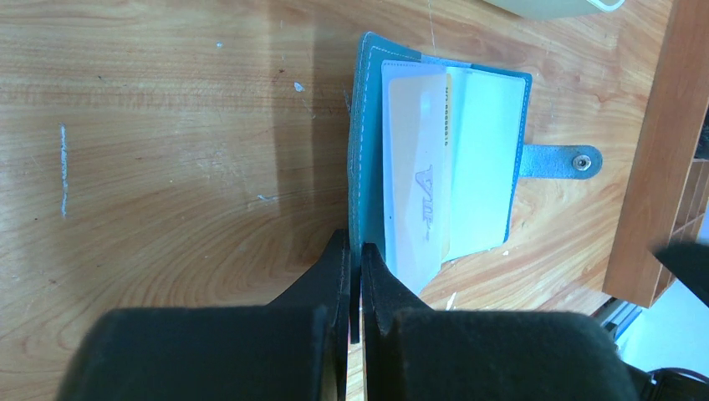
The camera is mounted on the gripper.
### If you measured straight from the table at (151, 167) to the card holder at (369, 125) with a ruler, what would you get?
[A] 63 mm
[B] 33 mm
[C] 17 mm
[A] 63 mm

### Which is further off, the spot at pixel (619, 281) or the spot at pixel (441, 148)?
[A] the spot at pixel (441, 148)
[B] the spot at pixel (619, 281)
[B] the spot at pixel (619, 281)

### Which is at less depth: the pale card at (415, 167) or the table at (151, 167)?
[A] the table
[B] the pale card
[A] the table

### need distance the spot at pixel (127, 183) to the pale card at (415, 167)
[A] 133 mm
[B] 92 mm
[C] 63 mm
[B] 92 mm

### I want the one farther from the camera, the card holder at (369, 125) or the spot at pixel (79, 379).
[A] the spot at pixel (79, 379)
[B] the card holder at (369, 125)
[B] the card holder at (369, 125)

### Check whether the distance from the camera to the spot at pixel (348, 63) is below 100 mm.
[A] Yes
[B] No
[B] No

